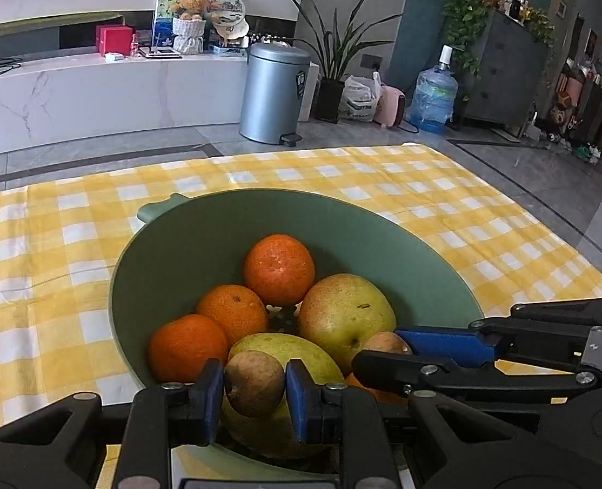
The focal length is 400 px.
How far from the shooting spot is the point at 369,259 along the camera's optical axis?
0.278 meters

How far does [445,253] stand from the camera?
414mm

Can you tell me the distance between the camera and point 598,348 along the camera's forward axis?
0.120 m

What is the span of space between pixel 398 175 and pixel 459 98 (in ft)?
7.926

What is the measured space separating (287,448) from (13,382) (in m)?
0.169

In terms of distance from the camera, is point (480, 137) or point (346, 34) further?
point (480, 137)

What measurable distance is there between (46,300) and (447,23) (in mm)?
2901

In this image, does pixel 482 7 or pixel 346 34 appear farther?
pixel 482 7

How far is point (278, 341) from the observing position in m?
0.190

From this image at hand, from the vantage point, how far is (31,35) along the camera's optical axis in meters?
1.233

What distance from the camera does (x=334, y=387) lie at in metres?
0.112

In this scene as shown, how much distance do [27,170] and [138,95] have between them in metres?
0.528

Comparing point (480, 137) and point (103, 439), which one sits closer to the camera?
point (103, 439)

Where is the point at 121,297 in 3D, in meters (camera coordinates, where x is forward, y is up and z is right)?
(0.170, -0.023, -0.082)

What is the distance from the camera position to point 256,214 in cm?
26.6

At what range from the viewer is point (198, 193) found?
405mm

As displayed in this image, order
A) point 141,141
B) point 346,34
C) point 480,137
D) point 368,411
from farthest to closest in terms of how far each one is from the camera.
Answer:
1. point 480,137
2. point 346,34
3. point 141,141
4. point 368,411

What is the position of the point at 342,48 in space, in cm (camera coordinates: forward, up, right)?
(188.9, 100.5, 23.0)

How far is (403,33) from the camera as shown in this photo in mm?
2266

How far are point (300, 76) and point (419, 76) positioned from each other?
119.6 centimetres

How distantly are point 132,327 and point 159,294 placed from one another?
3.9cm

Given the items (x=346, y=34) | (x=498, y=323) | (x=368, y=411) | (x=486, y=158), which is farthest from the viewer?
(x=486, y=158)

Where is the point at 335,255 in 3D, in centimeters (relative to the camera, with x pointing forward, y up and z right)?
(28.5, -0.7, 2.5)
